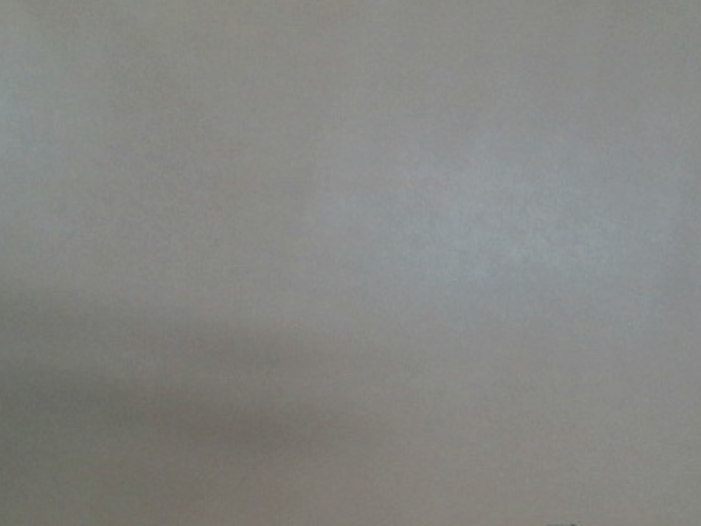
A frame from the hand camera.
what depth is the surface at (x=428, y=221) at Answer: approx. 0.618 metres
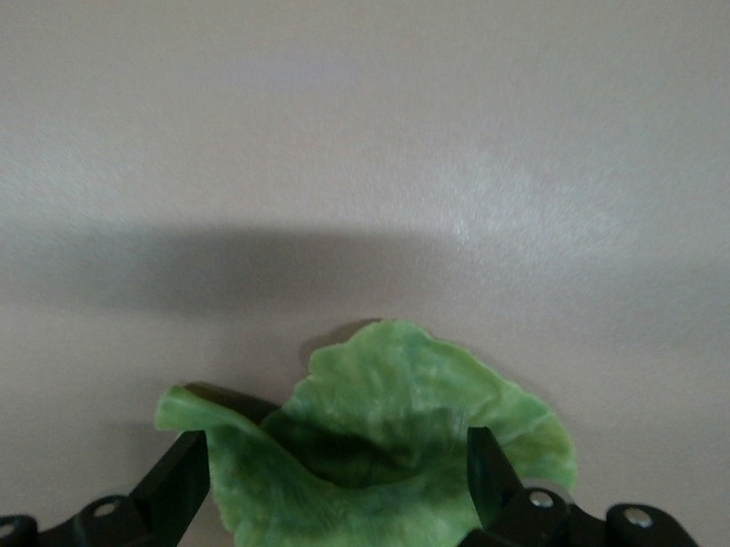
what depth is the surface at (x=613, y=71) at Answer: approx. 0.151 metres
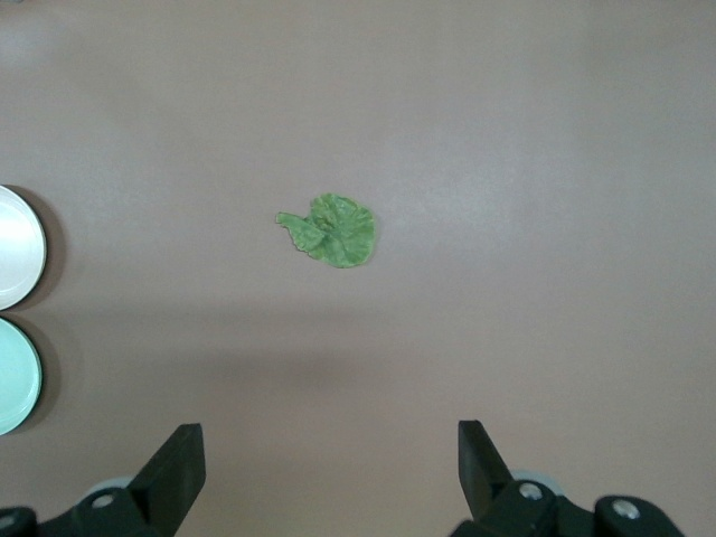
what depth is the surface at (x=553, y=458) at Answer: approx. 0.650 metres
